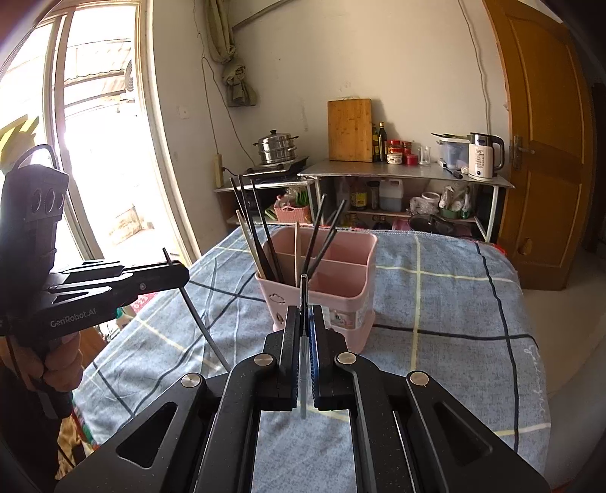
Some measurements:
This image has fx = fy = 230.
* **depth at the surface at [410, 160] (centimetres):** 123
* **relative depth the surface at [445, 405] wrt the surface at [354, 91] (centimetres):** -119
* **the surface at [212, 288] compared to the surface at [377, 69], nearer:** surface at [212, 288]
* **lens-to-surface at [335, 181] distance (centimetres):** 147
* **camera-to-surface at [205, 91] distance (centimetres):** 121
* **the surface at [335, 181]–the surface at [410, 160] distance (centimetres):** 51
